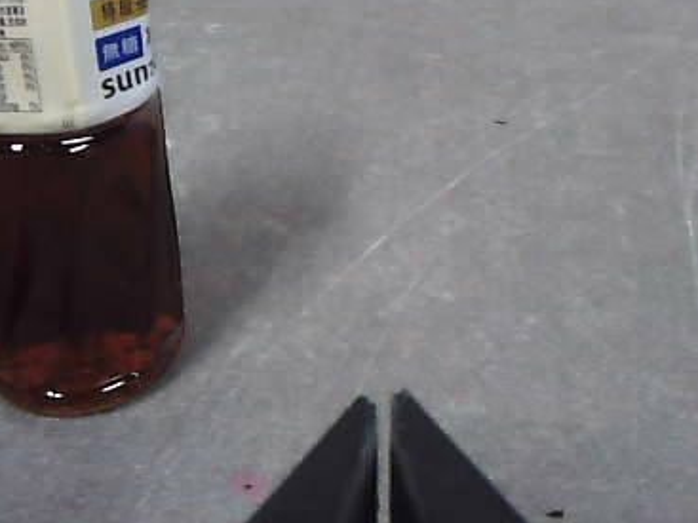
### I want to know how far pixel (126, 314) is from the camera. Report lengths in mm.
255 mm

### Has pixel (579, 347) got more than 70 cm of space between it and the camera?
No

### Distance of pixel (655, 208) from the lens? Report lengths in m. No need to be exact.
0.38 m

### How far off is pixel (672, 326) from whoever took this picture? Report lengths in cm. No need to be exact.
32 cm

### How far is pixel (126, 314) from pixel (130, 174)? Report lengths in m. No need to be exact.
0.05 m

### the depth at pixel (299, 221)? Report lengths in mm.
359 mm

